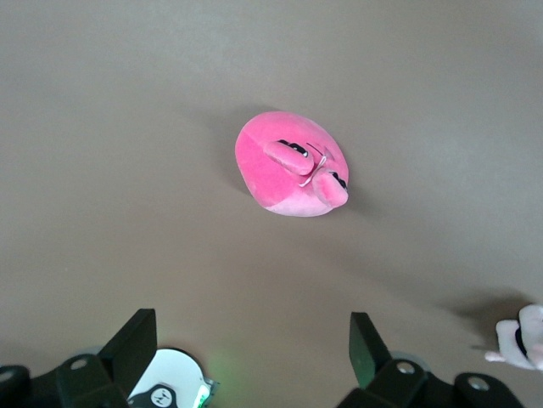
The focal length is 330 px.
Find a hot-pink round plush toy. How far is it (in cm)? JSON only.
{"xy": [293, 165], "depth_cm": 39.3}
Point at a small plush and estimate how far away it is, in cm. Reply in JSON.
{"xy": [519, 337], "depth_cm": 60.6}
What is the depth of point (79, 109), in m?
0.568
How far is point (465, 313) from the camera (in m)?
0.635
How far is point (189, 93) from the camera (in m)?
0.550
